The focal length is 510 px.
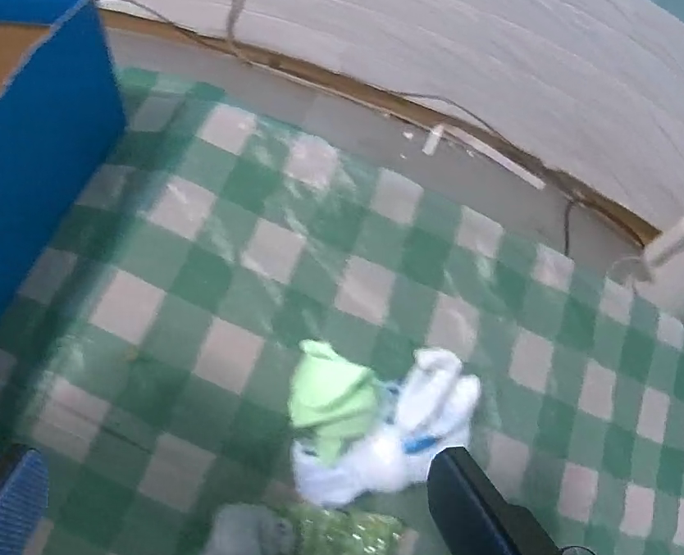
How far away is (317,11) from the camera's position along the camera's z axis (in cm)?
77.5

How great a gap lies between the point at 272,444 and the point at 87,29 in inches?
9.80

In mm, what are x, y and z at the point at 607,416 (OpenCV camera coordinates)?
(185, 88, 303)

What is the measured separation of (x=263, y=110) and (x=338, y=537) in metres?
0.763

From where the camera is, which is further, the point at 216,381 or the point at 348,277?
the point at 348,277

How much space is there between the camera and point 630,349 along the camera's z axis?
0.318m

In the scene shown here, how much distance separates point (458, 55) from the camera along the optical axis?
0.757m

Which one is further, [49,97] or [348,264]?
[348,264]

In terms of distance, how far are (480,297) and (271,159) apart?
0.157 m

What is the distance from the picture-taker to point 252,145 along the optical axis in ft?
1.030

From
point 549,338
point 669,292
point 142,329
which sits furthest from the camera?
point 669,292

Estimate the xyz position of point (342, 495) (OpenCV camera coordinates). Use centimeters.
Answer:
(0.3, 10.7, 23.5)

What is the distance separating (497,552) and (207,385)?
20.2 cm

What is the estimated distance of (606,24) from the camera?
0.600m

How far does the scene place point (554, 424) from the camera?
11.58 inches

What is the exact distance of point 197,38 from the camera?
34.99 inches

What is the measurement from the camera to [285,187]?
310mm

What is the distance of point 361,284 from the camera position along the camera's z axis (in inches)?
11.83

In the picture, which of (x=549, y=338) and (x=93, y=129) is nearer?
(x=93, y=129)

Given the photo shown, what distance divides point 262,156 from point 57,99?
0.131m

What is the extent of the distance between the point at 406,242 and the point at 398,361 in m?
0.074

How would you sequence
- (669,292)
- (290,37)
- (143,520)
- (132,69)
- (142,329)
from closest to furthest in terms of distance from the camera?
1. (143,520)
2. (142,329)
3. (132,69)
4. (669,292)
5. (290,37)

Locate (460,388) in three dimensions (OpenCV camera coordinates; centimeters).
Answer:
(6.1, 5.4, 24.5)
